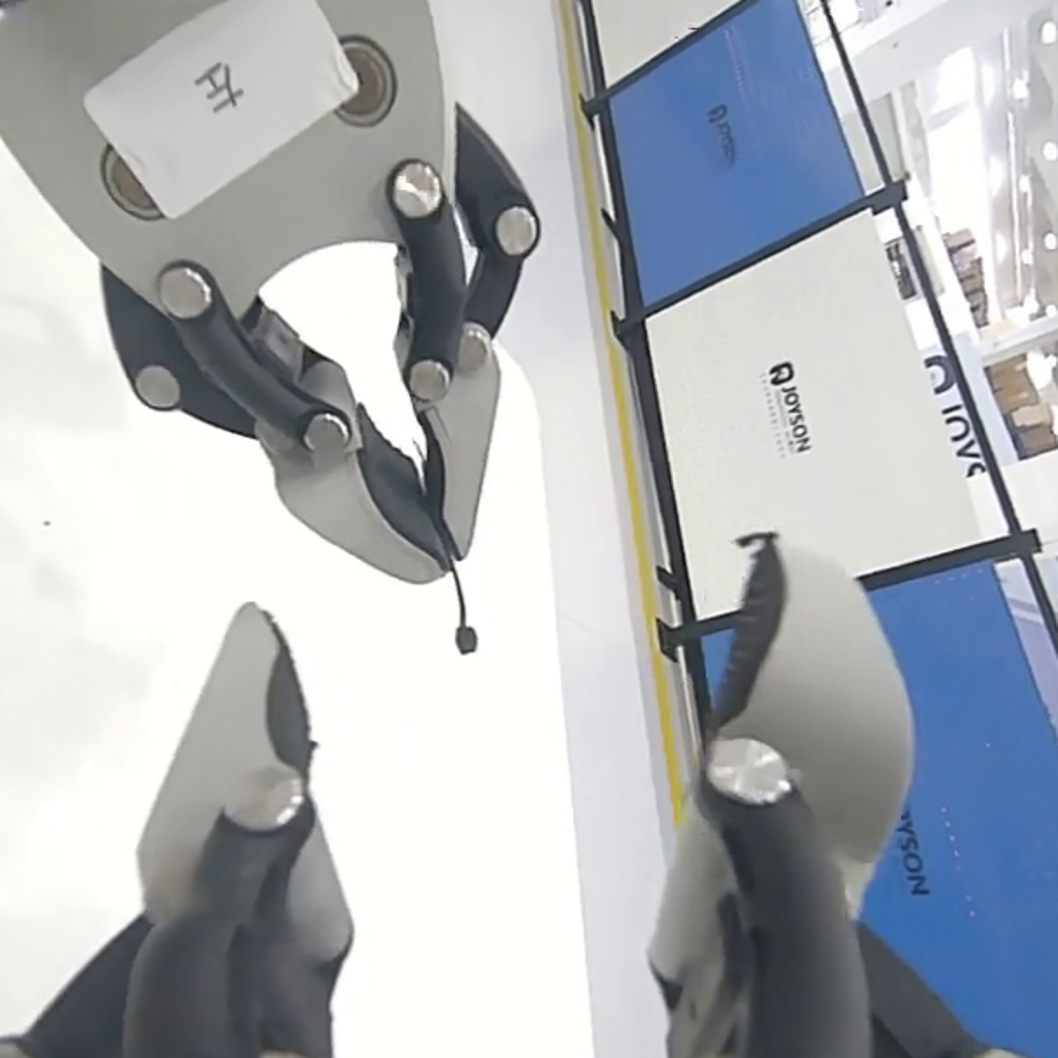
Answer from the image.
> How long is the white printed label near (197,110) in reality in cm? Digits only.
3.9
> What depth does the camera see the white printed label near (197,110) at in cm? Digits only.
12.2
